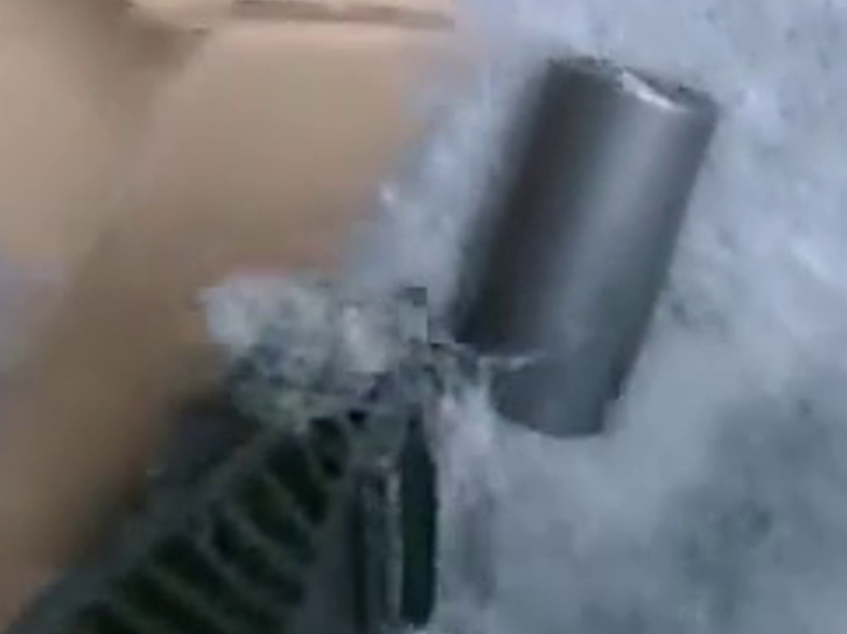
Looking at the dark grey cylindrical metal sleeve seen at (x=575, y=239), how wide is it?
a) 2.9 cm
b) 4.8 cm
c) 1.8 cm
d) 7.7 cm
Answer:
c)
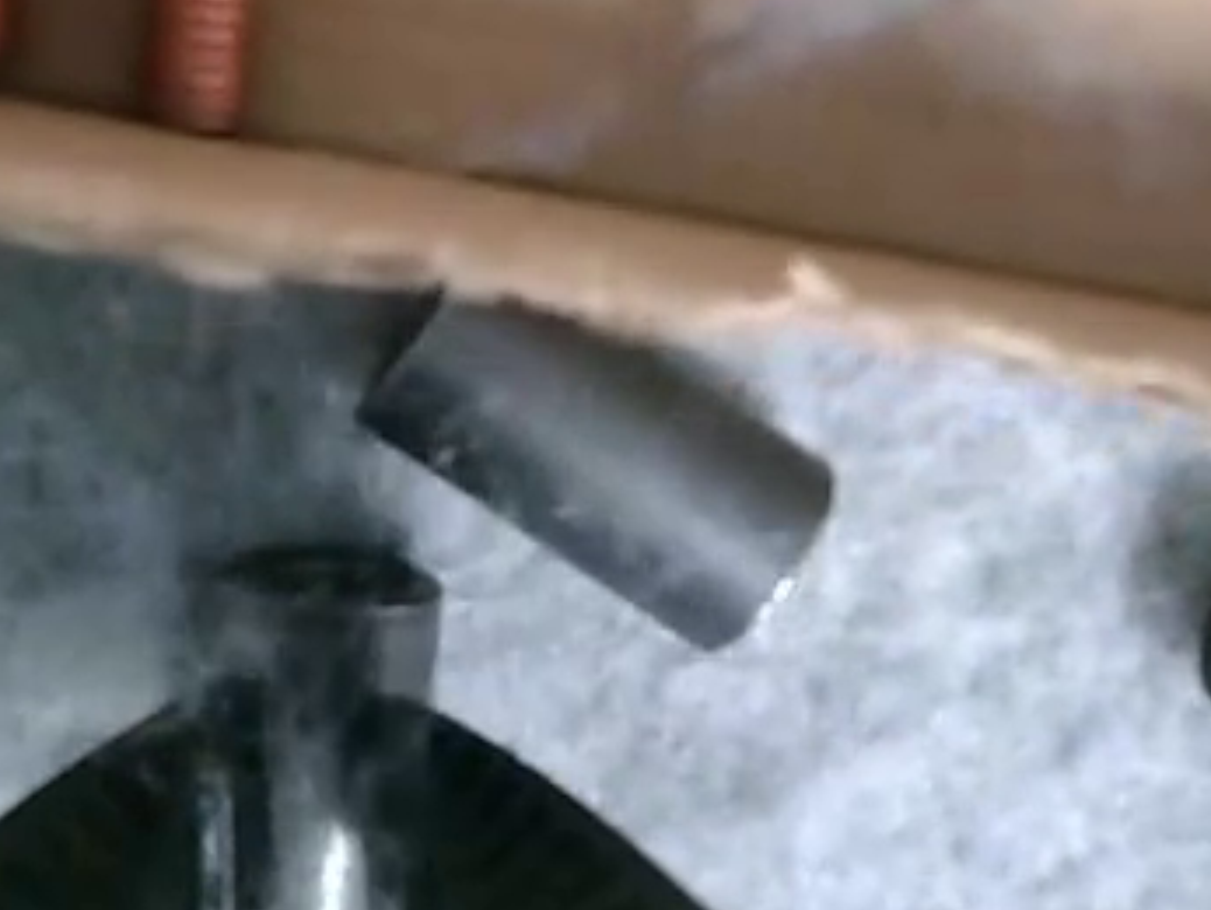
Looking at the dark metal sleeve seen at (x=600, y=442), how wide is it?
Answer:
1.6 cm.
